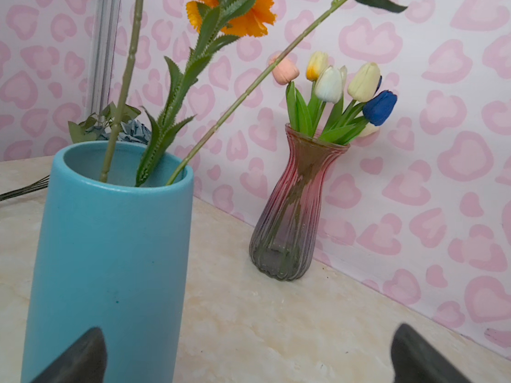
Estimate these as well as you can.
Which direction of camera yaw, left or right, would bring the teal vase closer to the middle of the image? Left
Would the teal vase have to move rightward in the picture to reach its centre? Yes
